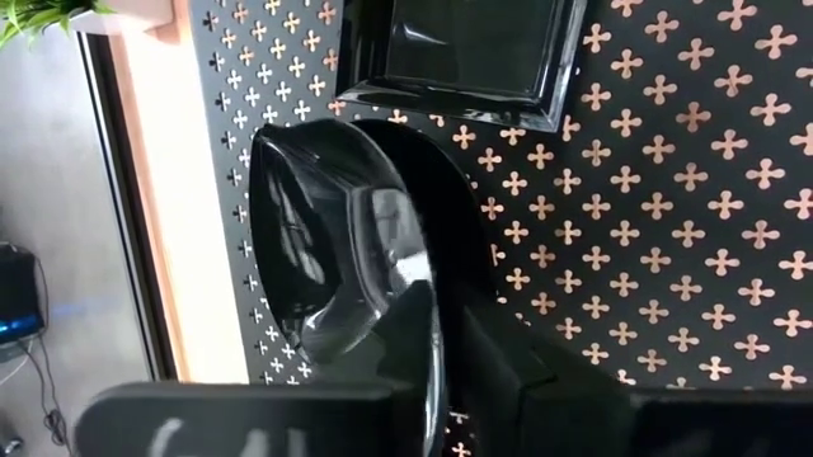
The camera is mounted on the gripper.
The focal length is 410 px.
Please report the distance between the fingertips and the rounded glossy plate @ 337,248. Tell me briefly.
4.1 cm, roughly.
How far left or right of the fingertips is the square plate @ 464,52? Tell me briefly.
0.6 cm to the right, approximately.
Along the hand's up/down axis, how far is the square plate @ 464,52 from the gripper's pointing line? Tell me briefly.
6.4 cm up in the tool frame.
